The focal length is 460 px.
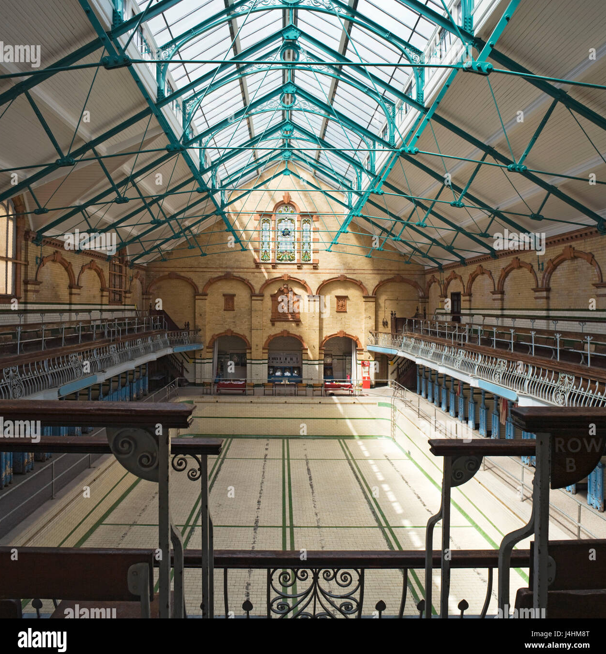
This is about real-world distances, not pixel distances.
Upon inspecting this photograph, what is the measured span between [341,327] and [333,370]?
11.0 feet

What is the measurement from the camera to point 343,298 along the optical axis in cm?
2667

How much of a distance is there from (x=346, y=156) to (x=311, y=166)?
686 centimetres

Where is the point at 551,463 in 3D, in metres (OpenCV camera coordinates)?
(0.98, 0.54, 1.82)

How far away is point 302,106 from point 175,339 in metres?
12.4

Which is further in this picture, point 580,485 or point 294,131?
point 294,131

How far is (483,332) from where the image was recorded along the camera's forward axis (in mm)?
18301

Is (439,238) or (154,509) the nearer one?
(154,509)

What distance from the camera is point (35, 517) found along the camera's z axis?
8.84 m

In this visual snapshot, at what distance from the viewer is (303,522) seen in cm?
1171

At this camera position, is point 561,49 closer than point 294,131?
Yes

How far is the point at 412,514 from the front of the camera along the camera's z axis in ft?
40.1

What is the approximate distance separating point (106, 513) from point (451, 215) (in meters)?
16.4

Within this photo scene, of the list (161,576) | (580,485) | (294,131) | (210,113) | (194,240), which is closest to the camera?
(161,576)

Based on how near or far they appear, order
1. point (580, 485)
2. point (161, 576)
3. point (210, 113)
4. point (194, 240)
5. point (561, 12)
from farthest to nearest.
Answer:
1. point (194, 240)
2. point (210, 113)
3. point (580, 485)
4. point (561, 12)
5. point (161, 576)

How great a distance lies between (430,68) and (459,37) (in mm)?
3128

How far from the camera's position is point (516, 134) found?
39.1ft

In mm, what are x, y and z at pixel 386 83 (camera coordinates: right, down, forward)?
(2168, -6358, 12078)

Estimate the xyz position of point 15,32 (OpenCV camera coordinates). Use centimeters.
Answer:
(-509, -520, 820)

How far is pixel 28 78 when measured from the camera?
9.04 m

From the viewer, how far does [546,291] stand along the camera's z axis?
16159 mm

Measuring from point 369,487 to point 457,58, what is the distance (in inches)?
456

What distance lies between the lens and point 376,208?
75.8 ft
